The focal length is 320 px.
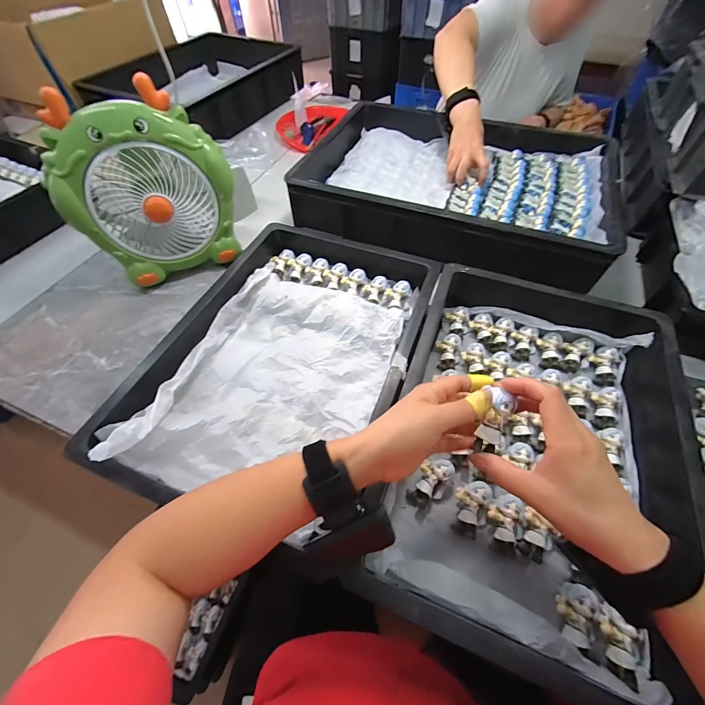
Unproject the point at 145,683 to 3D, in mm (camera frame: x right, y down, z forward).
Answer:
(-119, 191, 183)

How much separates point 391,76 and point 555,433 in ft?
7.83

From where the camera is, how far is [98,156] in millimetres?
428

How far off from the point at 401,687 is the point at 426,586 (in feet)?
0.31

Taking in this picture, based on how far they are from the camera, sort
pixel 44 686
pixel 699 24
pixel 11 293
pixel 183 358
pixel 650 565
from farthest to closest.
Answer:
pixel 699 24
pixel 11 293
pixel 183 358
pixel 650 565
pixel 44 686

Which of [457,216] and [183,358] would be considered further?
[457,216]

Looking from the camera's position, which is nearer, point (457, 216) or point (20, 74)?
point (457, 216)

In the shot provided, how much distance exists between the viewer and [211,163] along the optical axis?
48.5 centimetres

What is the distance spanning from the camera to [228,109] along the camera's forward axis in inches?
35.32

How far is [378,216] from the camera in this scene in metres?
0.56

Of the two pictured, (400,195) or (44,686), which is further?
(400,195)

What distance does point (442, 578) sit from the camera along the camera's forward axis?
12.42 inches

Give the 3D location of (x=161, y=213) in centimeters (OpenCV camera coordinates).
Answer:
(-29.8, -21.8, 49.5)

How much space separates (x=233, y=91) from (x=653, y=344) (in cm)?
112.5

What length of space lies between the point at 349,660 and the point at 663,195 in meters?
0.85

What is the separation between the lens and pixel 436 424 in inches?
9.75

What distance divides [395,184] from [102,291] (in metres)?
0.62

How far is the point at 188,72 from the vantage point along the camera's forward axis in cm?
110.6

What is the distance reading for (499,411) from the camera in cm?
27.6

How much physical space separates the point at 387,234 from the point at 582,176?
0.42 meters

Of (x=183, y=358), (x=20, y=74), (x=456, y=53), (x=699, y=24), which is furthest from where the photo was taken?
(x=699, y=24)

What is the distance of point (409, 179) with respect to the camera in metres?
0.69

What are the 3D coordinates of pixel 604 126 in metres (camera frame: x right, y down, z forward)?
(1.270, -1.140, 1.597)
